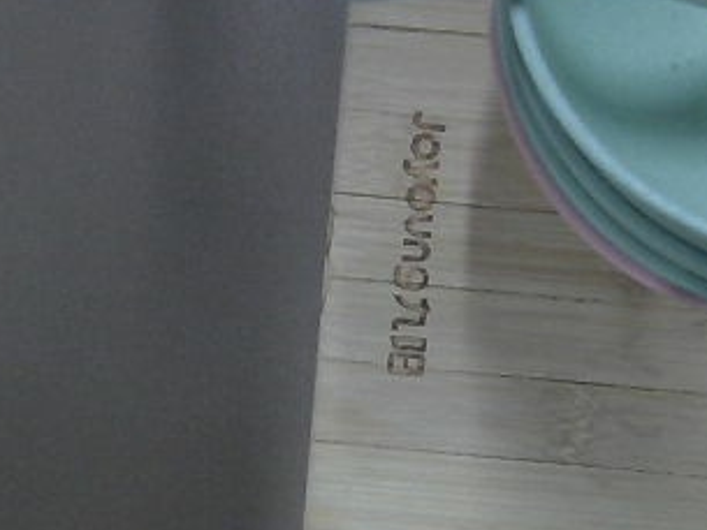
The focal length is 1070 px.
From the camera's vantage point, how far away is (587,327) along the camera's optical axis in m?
0.286

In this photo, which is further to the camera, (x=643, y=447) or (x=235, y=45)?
(x=235, y=45)

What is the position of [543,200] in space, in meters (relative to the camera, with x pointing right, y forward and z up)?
(0.051, 0.288, 0.017)

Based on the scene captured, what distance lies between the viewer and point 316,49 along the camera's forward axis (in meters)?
0.306

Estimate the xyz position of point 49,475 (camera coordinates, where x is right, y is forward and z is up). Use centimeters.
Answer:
(-8.6, 30.2, -6.0)

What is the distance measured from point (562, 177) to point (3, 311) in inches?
6.69

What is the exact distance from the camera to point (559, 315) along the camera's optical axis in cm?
28.6

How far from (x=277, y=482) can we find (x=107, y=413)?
0.052 meters

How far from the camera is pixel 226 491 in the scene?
0.981 ft

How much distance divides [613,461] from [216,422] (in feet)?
0.361

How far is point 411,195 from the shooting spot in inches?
11.39

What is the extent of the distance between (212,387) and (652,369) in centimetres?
12.1

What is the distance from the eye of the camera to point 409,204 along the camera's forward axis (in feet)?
0.949

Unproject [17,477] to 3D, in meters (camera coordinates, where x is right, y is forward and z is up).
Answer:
(-0.096, 0.302, -0.061)

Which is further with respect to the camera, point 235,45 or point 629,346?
point 235,45

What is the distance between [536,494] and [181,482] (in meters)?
0.099

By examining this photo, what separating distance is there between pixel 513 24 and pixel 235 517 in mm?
166

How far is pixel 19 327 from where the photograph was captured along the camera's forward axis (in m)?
0.305

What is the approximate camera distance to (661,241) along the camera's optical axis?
7.71 inches

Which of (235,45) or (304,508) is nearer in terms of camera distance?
(304,508)

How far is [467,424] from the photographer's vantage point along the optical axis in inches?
11.24
